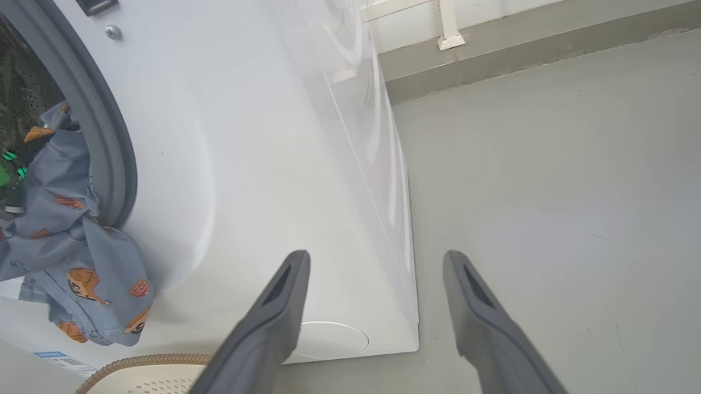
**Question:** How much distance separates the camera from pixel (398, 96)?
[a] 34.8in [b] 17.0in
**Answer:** a

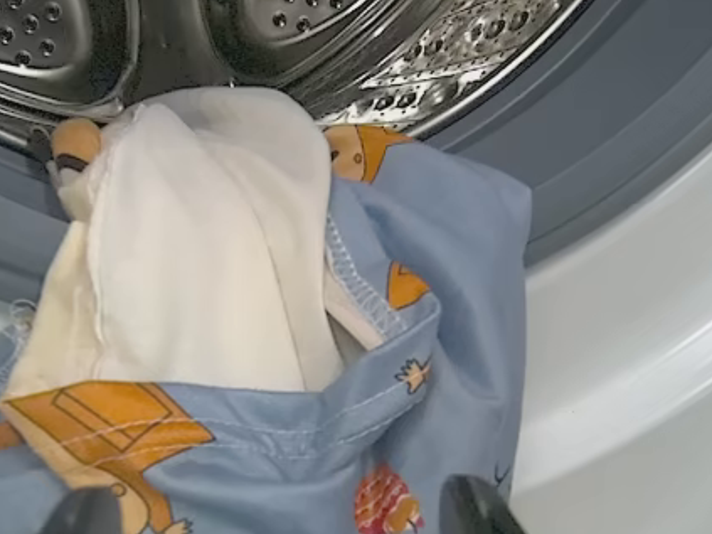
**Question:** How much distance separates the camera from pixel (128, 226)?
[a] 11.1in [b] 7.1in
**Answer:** b

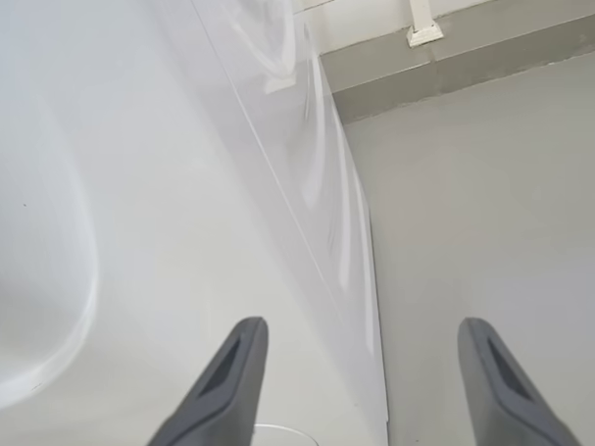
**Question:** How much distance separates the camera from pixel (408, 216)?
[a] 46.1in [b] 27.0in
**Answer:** b

